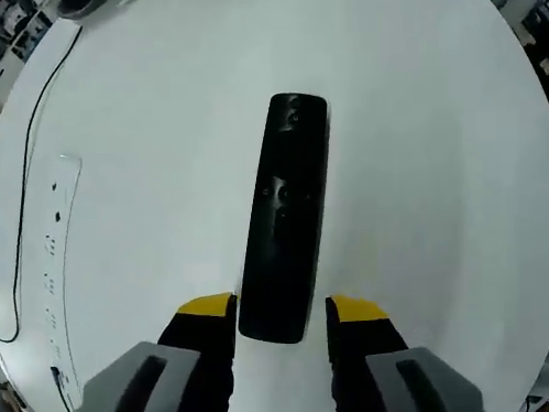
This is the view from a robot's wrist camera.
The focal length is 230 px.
The span of the slim black remote control from edge to edge is 1.6 inches.
The slim black remote control is at a depth of 4.8 inches.
Looking through the camera, the white table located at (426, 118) is about 6.0 inches away.
